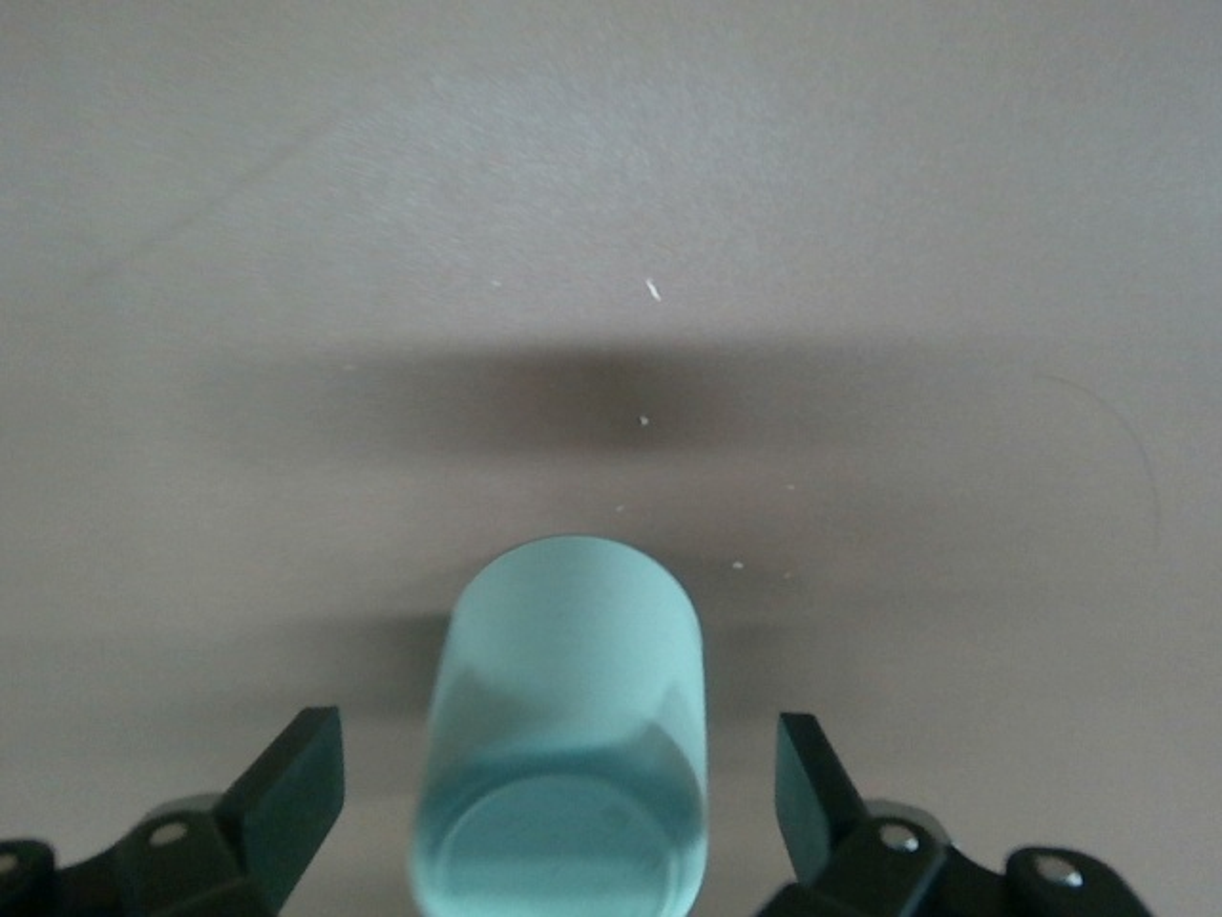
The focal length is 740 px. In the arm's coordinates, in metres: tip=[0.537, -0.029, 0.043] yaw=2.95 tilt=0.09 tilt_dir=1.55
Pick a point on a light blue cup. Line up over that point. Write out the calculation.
Light blue cup: at (566, 782)
Going straight down, the gripper lands at: (567, 730)
Error right in the picture ≈ 0.001 m
Error up in the picture ≈ 0.009 m, after correcting for the viewing angle (in raw pixels, the point is below the landing spot)
Picture right, in the arm's axes = (cos(yaw), sin(yaw)) = (cos(2.95), sin(2.95)) = (-0.982, 0.190)
Picture up, in the arm's axes = (-sin(yaw), cos(yaw)) = (-0.190, -0.982)
Move = error right × picture right + error up × picture up = 0.001 × (-0.982, 0.190) + 0.009 × (-0.190, -0.982) = (-0.003, -0.009) m
New position = tip + move = (0.537, -0.029) + (-0.003, -0.009) = (0.534, -0.038) m
Length of the move = √((-0.003)² + (-0.009)²) = 0.009 m
Lined up already (within 0.02 m)? 0.009 < 0.02, so yes
